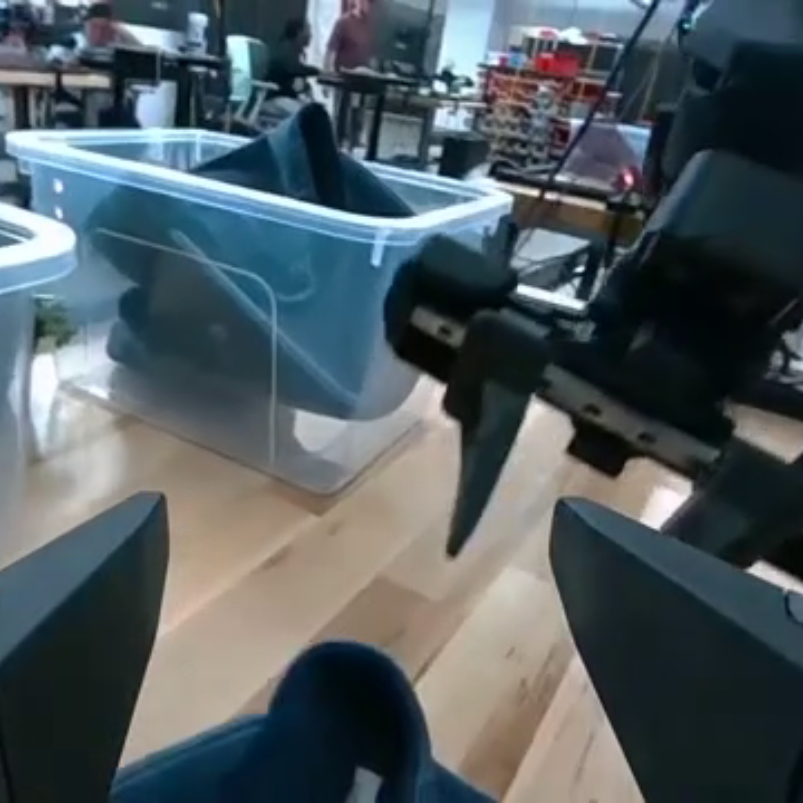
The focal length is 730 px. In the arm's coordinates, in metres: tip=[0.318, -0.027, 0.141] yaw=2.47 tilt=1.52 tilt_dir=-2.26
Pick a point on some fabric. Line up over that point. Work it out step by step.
Fabric: pixel (340, 726)
Where the gripper would land: below the image
Offset right in the image ≈ 0.015 m
Offset up in the image ≈ 0.045 m
Image right, in the arm's axes = (cos(yaw), sin(yaw)) = (cos(2.47), sin(2.47)) = (-0.783, 0.622)
Image up, in the arm's axes = (-sin(yaw), cos(yaw)) = (-0.622, -0.783)
Move = offset right × image right + offset up × image up = 0.015 × (-0.783, 0.622) + 0.045 × (-0.622, -0.783) = (-0.040, -0.026) m
New position = tip + move = (0.318, -0.027) + (-0.040, -0.026) = (0.278, -0.053) m
Length of the move = √((-0.040)² + (-0.026)²) = 0.048 m
Lined up already (within 0.02 m)? 0.048 ≥ 0.02, so no
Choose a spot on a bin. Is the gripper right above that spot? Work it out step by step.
Bin: pixel (226, 288)
Where the gripper would land: below the image
Offset right in the image ≈ -0.046 m
Offset up in the image ≈ 0.270 m
Image right, in the arm's axes = (cos(yaw), sin(yaw)) = (cos(2.47), sin(2.47)) = (-0.783, 0.622)
Image up, in the arm's axes = (-sin(yaw), cos(yaw)) = (-0.622, -0.783)
Move = offset right × image right + offset up × image up = -0.046 × (-0.783, 0.622) + 0.270 × (-0.622, -0.783) = (-0.132, -0.240) m
New position = tip + move = (0.318, -0.027) + (-0.132, -0.240) = (0.186, -0.267) m
Length of the move = √((-0.132)² + (-0.240)²) = 0.274 m
Lined up (within 0.02 m)? 0.274 ≥ 0.02, so no
